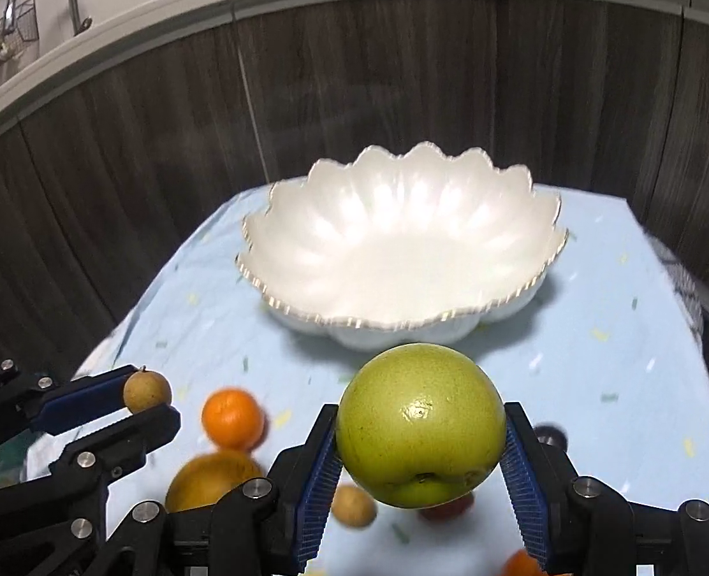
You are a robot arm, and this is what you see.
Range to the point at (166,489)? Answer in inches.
9.1 in
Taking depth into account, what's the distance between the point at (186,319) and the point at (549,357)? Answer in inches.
12.9 in
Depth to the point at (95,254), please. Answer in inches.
23.8 in
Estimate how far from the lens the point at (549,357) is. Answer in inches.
10.3 in
